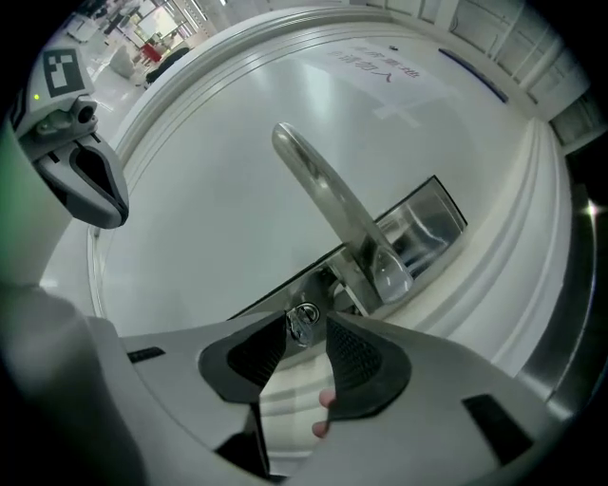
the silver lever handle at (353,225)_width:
2.0 cm
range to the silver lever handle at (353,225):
7.0 cm
